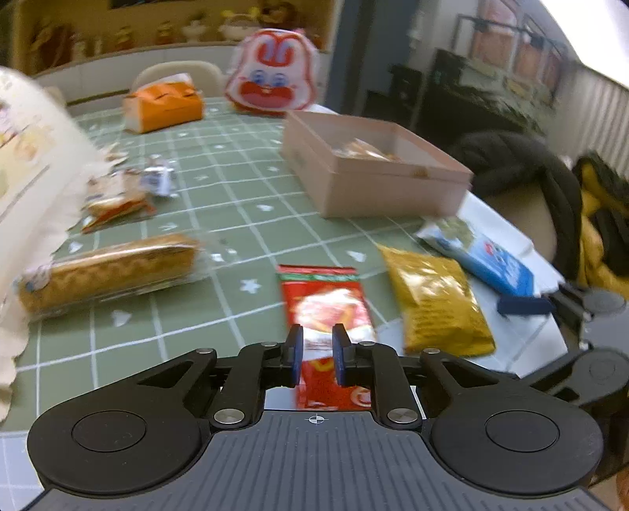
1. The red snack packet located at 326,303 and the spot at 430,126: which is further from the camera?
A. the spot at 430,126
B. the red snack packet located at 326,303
A
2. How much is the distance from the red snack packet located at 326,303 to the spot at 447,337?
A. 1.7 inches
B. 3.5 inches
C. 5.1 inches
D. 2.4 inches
B
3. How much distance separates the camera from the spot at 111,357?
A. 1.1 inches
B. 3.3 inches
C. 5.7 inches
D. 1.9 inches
C
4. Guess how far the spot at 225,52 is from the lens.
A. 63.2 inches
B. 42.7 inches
B
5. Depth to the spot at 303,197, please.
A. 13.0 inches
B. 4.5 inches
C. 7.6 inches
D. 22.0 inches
A
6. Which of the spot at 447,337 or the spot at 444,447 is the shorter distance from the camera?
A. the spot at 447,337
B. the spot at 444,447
B
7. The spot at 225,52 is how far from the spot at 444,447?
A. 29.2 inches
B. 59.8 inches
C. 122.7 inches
B
